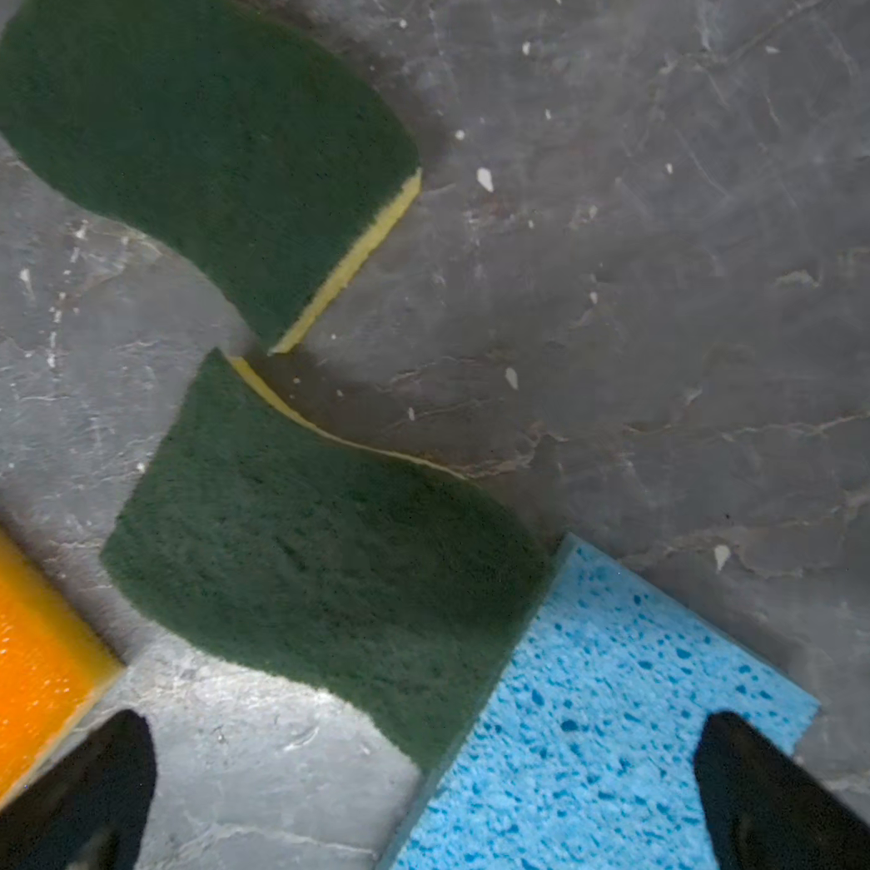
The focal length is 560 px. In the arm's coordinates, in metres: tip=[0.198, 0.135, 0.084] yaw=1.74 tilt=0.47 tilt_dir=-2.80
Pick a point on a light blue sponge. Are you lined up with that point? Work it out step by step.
Light blue sponge: pixel (588, 738)
Spot straight below the gripper: (439, 615)
Offset right in the image ≈ 0.041 m
Offset up in the image ≈ -0.033 m
Image right, in the arm's axes = (cos(yaw), sin(yaw)) = (cos(1.74), sin(1.74)) = (-0.168, 0.986)
Image up, in the arm's axes = (-sin(yaw), cos(yaw)) = (-0.986, -0.168)
Move = offset right × image right + offset up × image up = 0.041 × (-0.168, 0.986) + (-0.033) × (-0.986, -0.168) = (0.026, 0.046) m
New position = tip + move = (0.198, 0.135) + (0.026, 0.046) = (0.224, 0.181) m
Distance to move = √(0.026² + 0.046²) = 0.053 m
Lined up (within 0.02 m)? 0.053 ≥ 0.02, so no
